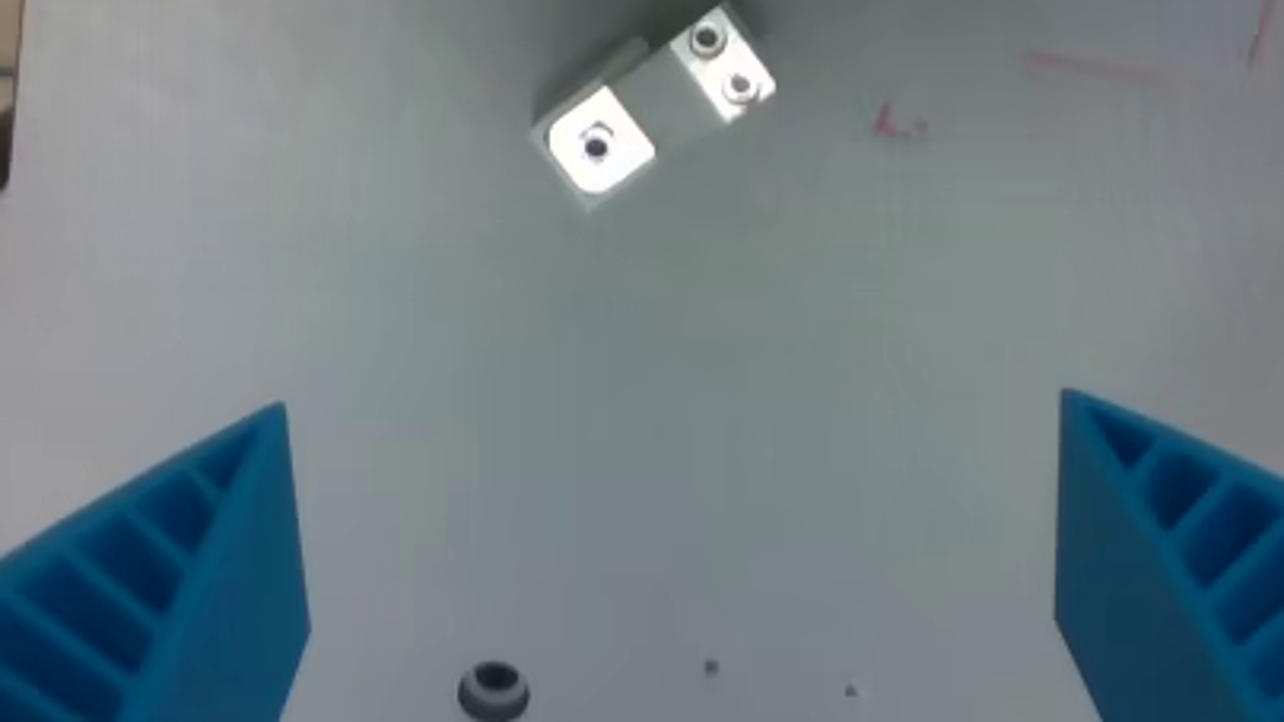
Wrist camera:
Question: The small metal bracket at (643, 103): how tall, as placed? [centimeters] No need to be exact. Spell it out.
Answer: three centimetres

